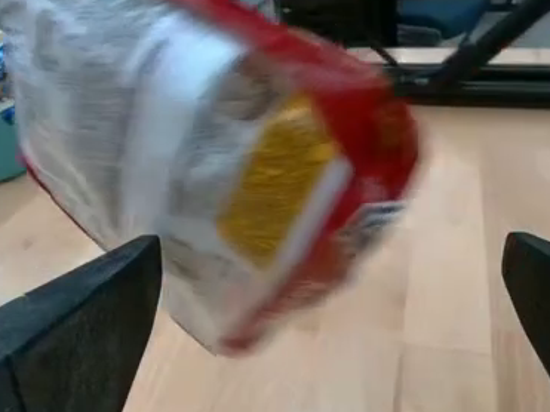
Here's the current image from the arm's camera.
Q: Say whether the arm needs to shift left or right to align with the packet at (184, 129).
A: left
